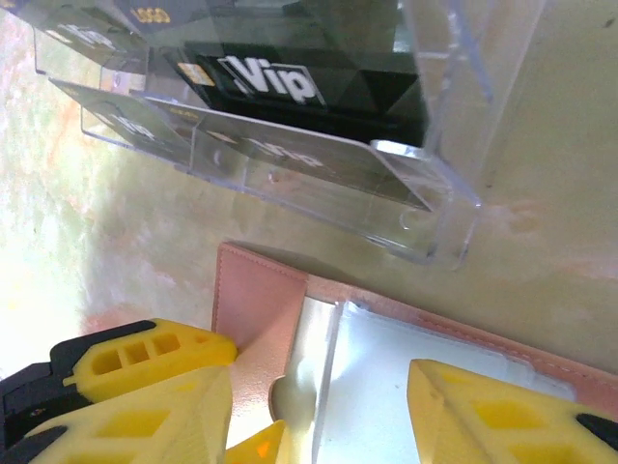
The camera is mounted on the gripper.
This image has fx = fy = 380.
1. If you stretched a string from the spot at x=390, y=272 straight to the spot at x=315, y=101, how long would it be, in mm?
It comes to 66 mm.
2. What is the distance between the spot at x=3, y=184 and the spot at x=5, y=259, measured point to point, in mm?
It's about 79 mm.
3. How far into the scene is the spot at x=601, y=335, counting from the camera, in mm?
The spot at x=601, y=335 sits about 96 mm away.
